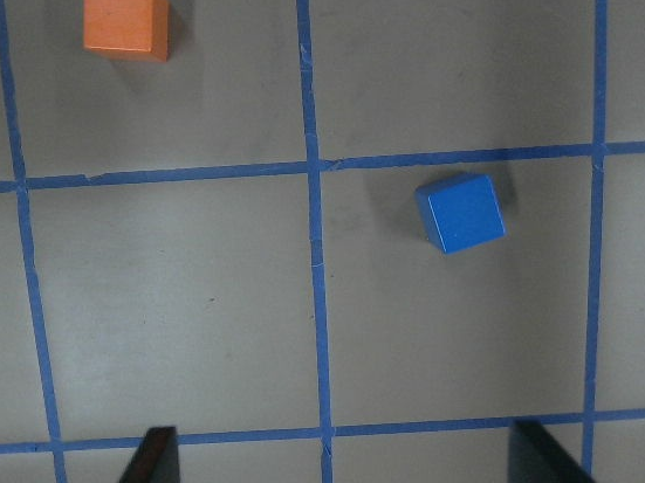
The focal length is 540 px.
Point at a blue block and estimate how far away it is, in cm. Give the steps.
Location: (459, 211)
Opposite edges: (424, 223), (497, 200)
Apparent span = √((497 − 424)² + (223 − 200)²) = 77 px
True span ≈ 5.7 cm
Distance from the camera = focal length × true span ÷ apparent span = 540 × 5.7 ÷ 77 = 40.0 cm
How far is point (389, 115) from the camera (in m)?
0.447
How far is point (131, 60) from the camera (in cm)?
43.8
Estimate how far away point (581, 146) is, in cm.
45.2
